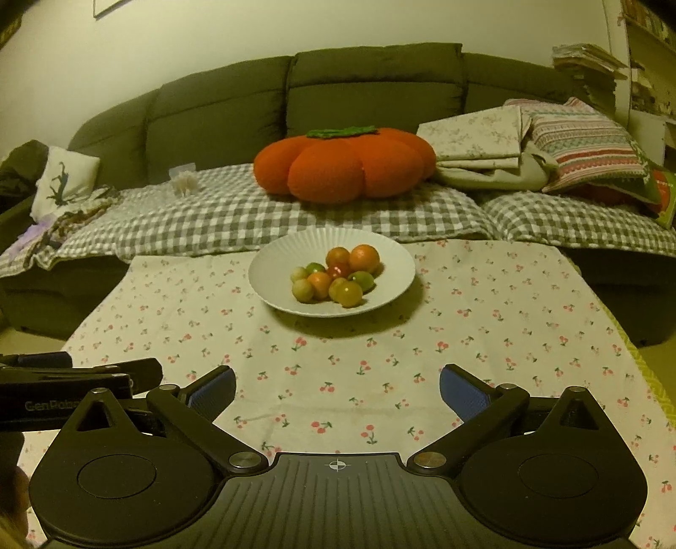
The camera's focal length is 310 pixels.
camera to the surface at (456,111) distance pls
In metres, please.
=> The camera is 0.810 metres from the surface at (456,111).
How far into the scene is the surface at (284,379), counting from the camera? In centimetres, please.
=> About 29.4 centimetres from the camera.
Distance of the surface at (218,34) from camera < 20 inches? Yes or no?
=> no
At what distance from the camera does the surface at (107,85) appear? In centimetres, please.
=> 96.0 centimetres, roughly.
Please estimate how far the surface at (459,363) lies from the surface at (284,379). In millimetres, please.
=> My estimate is 172 millimetres.
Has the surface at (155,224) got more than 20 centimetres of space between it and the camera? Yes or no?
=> yes
